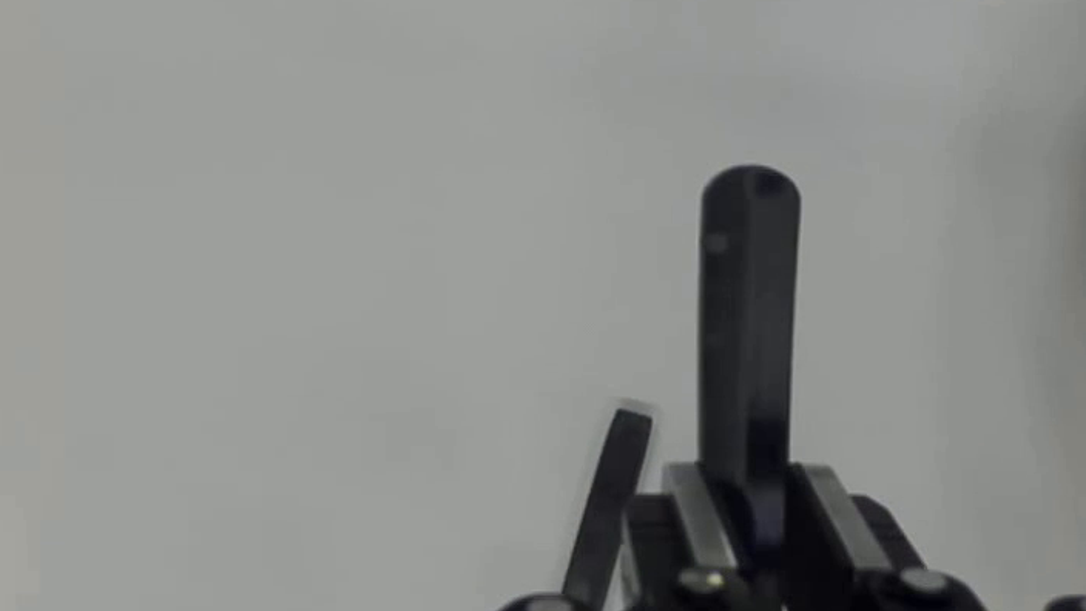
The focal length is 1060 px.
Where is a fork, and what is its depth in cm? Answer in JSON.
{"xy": [748, 301], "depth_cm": 16.5}
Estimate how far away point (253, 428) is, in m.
0.280
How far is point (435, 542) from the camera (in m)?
0.275
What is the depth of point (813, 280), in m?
0.262
